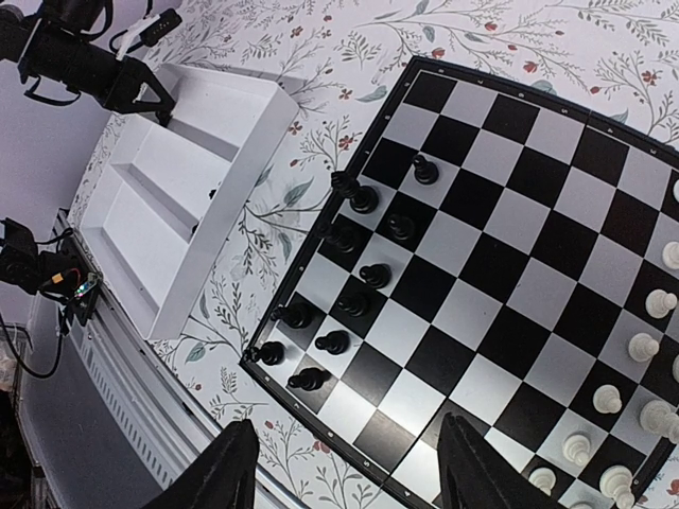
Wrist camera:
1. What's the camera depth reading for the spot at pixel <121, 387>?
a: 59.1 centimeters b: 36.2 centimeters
b
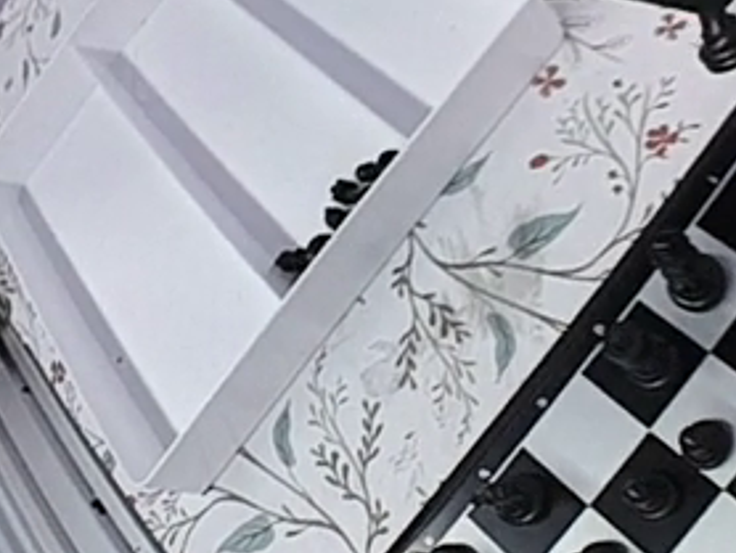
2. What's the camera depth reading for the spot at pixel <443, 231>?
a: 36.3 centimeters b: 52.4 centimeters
a
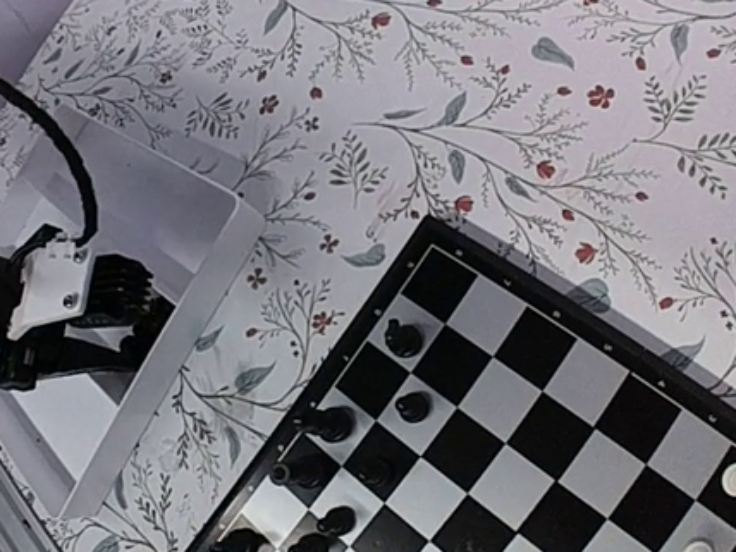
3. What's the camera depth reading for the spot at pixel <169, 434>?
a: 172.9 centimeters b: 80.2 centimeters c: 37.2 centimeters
c
